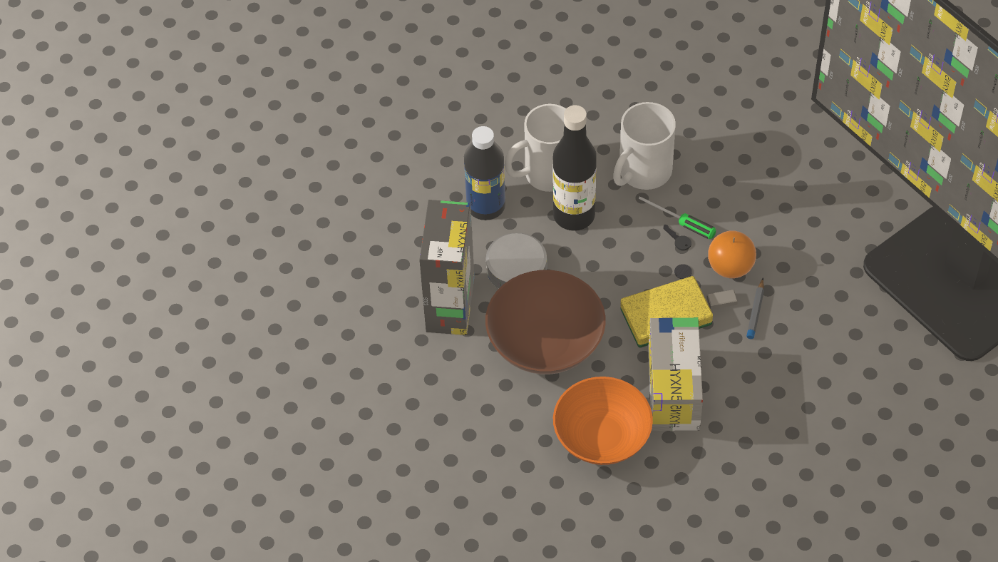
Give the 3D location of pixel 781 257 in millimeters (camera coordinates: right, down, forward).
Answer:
(397, -33, 3191)

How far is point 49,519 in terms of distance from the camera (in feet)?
9.80

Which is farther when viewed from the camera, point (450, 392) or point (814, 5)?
point (814, 5)

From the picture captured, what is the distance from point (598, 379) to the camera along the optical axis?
3.04m

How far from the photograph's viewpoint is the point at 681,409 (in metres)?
2.99

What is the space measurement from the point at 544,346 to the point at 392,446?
25.6 cm

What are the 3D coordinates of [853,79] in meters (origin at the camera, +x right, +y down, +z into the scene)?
(0.480, -0.272, 3.069)

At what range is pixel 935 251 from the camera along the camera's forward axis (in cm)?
317.9

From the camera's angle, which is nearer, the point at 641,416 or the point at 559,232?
the point at 641,416

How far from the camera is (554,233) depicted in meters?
3.22

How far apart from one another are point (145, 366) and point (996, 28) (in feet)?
4.47

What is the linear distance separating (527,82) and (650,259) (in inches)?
14.30

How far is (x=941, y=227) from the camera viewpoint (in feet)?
10.50

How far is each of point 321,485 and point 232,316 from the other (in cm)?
30.0

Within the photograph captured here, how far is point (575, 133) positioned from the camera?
3.06 meters

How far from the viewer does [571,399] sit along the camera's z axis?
3039 mm

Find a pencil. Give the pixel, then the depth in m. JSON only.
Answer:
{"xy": [755, 311], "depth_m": 3.130}

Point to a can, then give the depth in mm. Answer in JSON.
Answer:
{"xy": [514, 257], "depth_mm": 3158}

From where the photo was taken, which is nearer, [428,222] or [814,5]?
[428,222]
